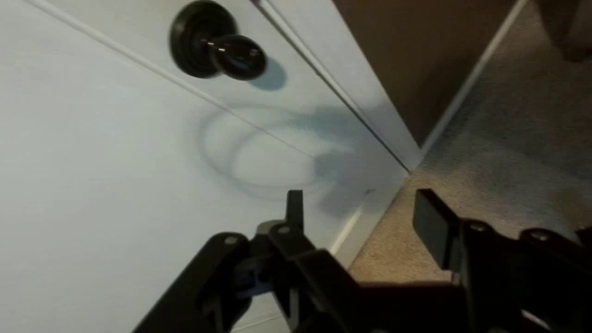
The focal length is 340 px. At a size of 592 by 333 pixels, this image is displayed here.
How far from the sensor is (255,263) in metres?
0.12

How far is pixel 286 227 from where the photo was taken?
0.12 meters

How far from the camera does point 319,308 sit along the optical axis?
0.09 metres

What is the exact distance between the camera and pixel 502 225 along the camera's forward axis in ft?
3.27

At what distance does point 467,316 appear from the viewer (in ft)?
0.26

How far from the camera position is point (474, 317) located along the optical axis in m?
0.08

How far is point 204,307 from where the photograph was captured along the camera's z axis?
90 mm

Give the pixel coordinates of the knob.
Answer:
(240, 57)

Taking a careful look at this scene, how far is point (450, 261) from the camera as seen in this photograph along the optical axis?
0.13 meters
